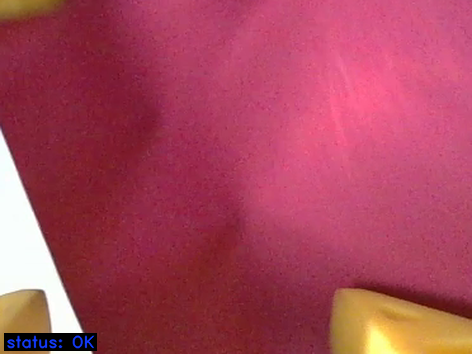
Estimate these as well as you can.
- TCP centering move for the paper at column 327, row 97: 0.03 metres right, 0.04 metres up
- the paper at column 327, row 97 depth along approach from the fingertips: 0.02 metres
